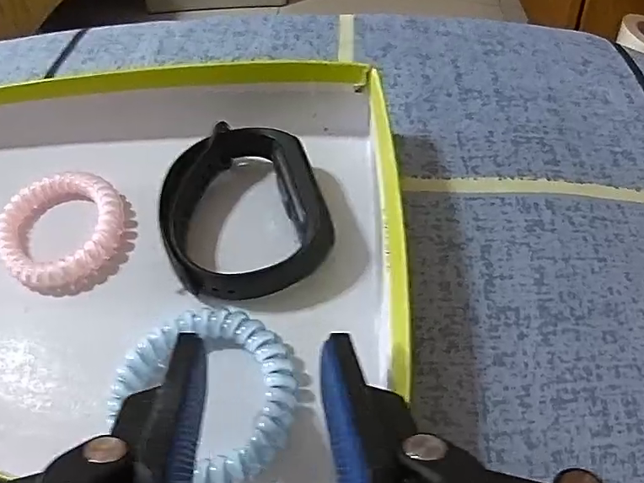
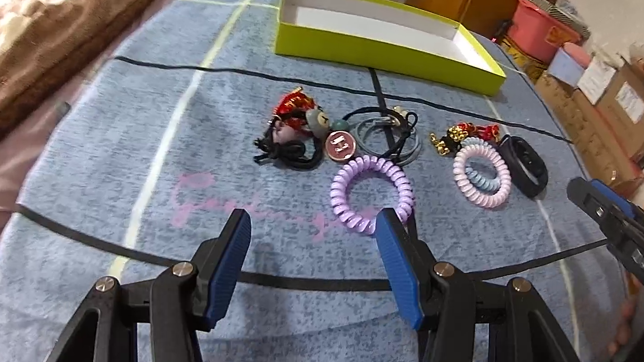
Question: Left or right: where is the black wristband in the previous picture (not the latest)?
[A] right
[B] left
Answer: [B]

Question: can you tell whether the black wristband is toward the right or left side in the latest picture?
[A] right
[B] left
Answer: [A]

